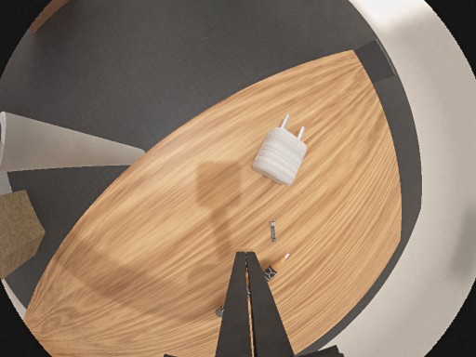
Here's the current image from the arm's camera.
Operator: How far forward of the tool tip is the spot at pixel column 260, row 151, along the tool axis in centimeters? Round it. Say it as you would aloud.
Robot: one centimetre
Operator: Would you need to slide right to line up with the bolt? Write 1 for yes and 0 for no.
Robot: 1
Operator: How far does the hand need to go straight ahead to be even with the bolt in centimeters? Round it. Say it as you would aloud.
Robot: one centimetre
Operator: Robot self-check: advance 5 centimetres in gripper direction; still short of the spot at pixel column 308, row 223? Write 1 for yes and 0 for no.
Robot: 0
